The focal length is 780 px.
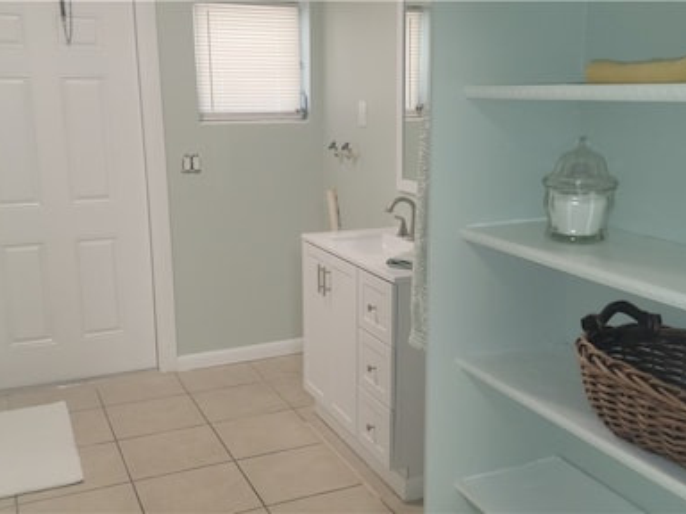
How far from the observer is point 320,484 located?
2.91 m

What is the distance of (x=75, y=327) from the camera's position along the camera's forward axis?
3943 millimetres

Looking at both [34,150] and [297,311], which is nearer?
[34,150]

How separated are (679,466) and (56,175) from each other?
3.20 meters

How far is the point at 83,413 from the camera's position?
11.8 feet

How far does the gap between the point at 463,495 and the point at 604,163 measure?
2.82ft

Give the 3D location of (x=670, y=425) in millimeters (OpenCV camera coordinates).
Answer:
(544, 280, 1272)

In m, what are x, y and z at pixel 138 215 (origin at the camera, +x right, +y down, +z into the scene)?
(-1.02, -0.21, 3.93)

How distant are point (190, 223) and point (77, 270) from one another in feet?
1.94

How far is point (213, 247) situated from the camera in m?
4.06

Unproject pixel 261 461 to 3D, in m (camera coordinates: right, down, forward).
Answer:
(-0.32, 0.81, 3.10)

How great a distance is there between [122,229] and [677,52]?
2.97 m

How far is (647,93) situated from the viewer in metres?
1.22

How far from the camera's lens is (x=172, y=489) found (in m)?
2.89

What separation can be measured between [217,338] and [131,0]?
5.72 feet

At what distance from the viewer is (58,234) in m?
3.80

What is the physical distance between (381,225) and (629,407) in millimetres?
2303

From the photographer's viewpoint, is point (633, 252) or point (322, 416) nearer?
point (633, 252)

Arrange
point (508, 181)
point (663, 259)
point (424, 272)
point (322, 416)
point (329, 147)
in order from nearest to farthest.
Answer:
1. point (663, 259)
2. point (508, 181)
3. point (424, 272)
4. point (322, 416)
5. point (329, 147)

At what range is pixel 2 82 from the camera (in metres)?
3.55

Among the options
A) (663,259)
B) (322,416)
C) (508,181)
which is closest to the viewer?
(663,259)

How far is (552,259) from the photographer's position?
1.46 metres

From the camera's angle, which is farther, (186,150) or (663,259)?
(186,150)
